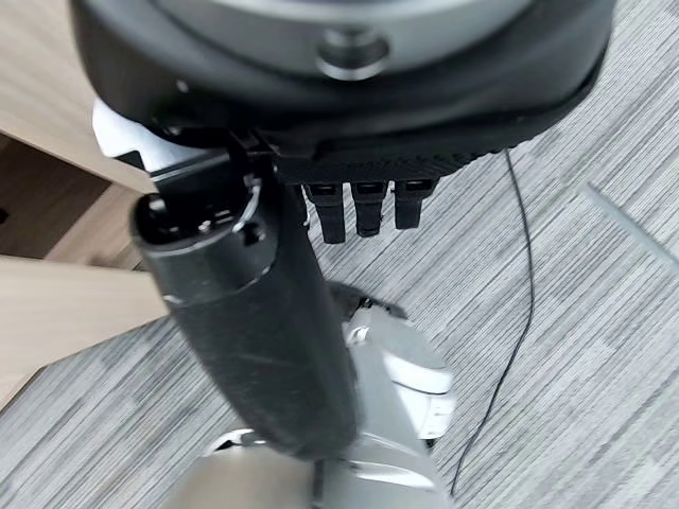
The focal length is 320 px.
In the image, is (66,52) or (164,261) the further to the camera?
(66,52)

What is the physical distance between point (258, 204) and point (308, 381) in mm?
53

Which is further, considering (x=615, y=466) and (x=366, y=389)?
(x=615, y=466)

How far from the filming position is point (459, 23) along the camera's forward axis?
0.042m

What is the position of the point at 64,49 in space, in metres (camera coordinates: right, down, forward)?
(-0.246, -0.193, 0.285)

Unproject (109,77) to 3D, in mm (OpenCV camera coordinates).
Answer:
(-36, -29, 50)

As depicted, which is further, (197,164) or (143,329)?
(143,329)

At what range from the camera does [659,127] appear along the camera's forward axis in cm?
53.8

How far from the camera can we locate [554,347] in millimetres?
537

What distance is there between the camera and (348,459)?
0.536 feet

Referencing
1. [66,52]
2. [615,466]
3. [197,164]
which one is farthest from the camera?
[615,466]

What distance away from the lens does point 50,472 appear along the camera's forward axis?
61.4 cm

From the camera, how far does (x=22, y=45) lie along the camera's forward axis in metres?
0.259

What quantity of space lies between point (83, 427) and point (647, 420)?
99.4 centimetres

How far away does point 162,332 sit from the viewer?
609 mm

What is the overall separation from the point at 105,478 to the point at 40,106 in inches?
25.44

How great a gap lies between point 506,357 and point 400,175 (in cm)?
57.3

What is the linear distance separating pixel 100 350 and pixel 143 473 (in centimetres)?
24.3

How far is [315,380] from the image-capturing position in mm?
94

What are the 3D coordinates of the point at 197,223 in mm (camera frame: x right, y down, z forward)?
(-29, -9, 67)

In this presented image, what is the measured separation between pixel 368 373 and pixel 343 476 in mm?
116

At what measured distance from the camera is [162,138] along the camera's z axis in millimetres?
60

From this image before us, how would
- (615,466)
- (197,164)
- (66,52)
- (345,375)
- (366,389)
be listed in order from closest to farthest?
(197,164), (345,375), (366,389), (66,52), (615,466)
